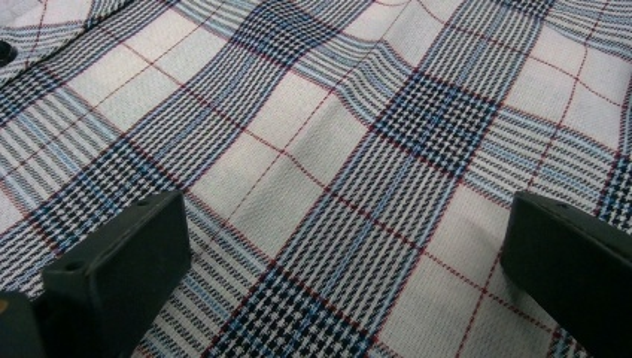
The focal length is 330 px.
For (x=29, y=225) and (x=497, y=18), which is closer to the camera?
(x=29, y=225)

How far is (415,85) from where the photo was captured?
0.404 ft

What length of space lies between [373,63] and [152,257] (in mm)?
102

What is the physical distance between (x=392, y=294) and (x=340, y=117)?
0.060 m

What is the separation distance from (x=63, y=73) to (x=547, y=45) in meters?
0.194

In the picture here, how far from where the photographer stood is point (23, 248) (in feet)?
0.312

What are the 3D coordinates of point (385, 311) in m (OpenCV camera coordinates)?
(0.019, 0.036, 0.088)

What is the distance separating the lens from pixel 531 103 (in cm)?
11.7

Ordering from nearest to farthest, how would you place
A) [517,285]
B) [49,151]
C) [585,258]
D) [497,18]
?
[585,258] < [517,285] < [49,151] < [497,18]

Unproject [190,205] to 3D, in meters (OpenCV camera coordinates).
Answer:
(-0.039, 0.008, 0.102)

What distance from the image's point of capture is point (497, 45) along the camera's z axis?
0.130 meters

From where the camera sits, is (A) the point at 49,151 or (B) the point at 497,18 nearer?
(A) the point at 49,151

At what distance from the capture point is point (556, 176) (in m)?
0.105

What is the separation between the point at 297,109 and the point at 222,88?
31mm

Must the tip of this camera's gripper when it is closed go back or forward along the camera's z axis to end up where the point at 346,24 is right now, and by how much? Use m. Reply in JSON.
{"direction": "forward", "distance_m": 0.027}

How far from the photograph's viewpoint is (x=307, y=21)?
13.8 centimetres

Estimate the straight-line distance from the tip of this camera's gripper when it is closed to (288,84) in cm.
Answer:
4.6

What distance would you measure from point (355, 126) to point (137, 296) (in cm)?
8.1

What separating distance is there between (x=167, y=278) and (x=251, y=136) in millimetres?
55

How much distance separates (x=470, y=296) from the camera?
0.293 ft

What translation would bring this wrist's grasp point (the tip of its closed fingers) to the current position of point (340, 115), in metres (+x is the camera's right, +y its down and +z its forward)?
(0.000, -0.029, 0.002)

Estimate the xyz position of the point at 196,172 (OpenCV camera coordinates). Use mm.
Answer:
(-39, -2, 107)

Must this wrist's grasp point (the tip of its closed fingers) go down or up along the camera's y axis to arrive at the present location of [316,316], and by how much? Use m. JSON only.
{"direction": "down", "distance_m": 0.031}

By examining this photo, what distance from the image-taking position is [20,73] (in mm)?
124

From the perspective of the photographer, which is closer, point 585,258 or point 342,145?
point 585,258

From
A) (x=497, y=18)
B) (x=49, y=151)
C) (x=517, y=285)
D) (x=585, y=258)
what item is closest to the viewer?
(x=585, y=258)

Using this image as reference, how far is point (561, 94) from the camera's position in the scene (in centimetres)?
11.8
